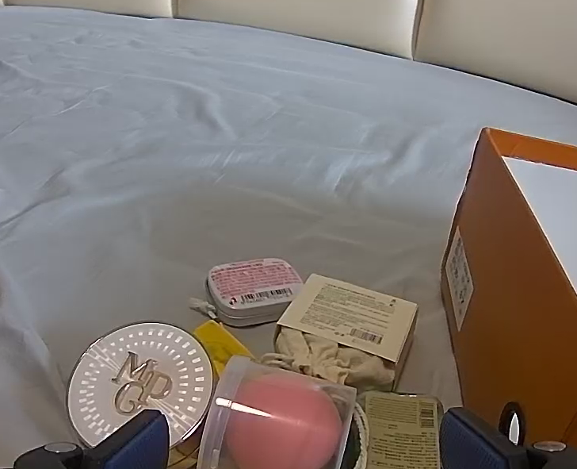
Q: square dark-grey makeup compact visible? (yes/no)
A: no
Q: Straight-line distance, the point at column 16, row 351 to the round white compact seen at column 140, row 384? Measure in m.
A: about 0.101 m
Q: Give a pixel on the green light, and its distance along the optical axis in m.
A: not in view
Q: Which of these is closer to the viewer: the pink-labelled tin or the point at column 518, row 389?
A: the point at column 518, row 389
Q: I'm trying to figure out if the pink sponge or the point at column 448, row 109 is closer to the camera. Which?
A: the pink sponge
Q: Please report the distance between the lens and the point at column 49, row 365. Measure in m.
A: about 0.301 m
